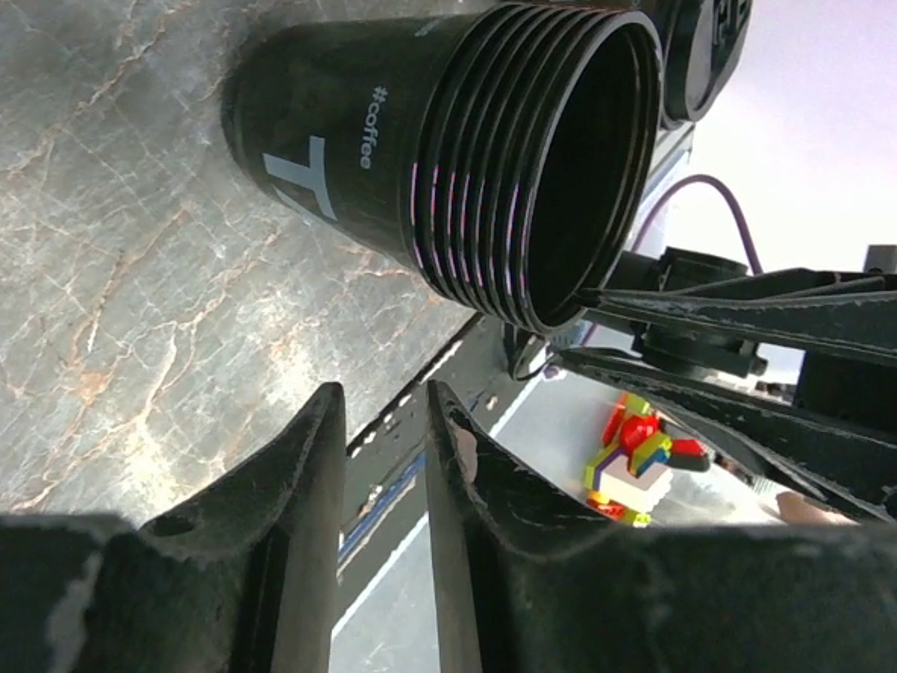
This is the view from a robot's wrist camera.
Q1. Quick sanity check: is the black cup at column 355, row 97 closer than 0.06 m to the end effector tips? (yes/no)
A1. No.

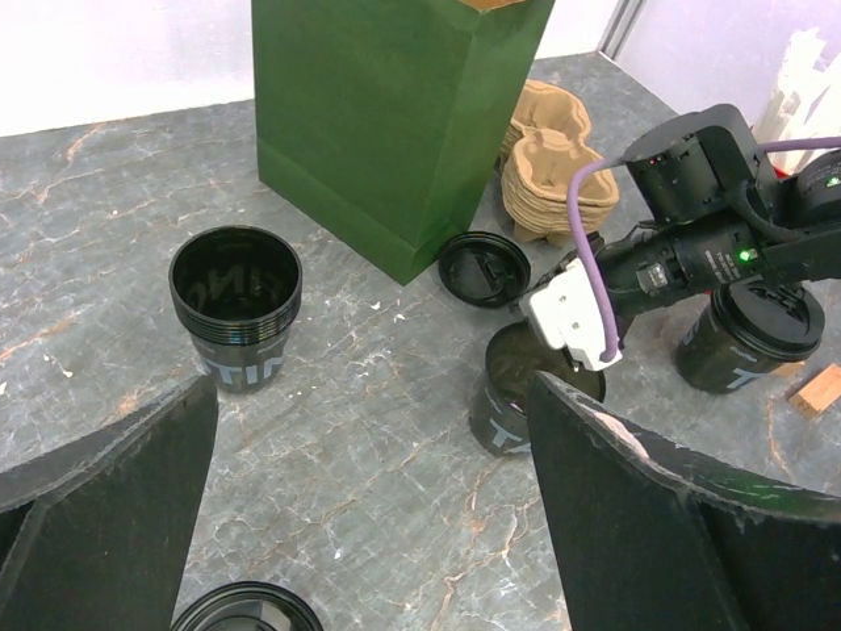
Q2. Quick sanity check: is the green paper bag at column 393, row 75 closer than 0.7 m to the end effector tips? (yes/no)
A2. Yes.

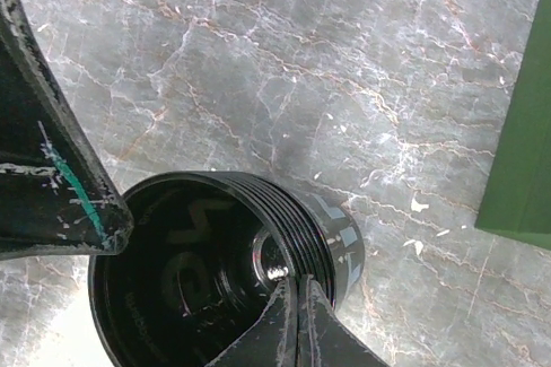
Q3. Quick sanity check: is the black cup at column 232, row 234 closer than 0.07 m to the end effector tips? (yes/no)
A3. No.

